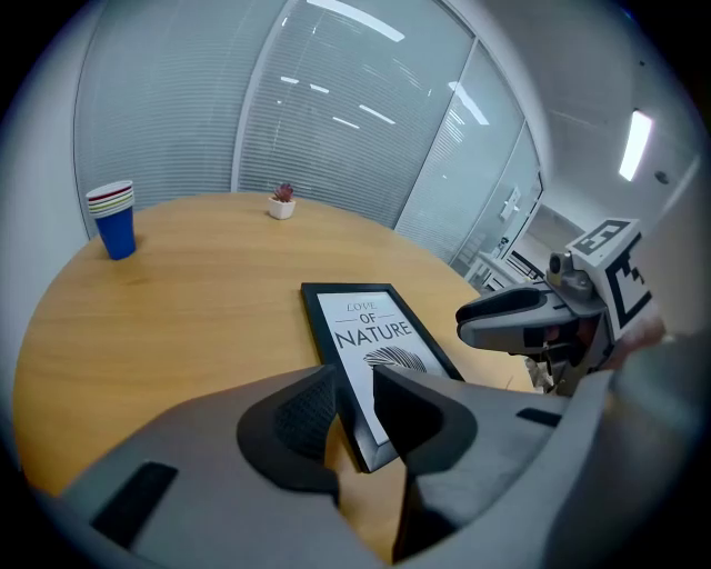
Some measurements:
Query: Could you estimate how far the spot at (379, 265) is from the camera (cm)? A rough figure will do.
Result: 36 centimetres
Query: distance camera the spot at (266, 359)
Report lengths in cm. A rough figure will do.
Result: 13 centimetres
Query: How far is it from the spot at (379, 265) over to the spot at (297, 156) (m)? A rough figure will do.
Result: 0.79 metres
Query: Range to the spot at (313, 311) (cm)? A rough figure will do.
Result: 18 centimetres
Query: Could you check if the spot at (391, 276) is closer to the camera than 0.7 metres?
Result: yes
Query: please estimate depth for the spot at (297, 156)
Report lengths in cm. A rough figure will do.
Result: 71 centimetres
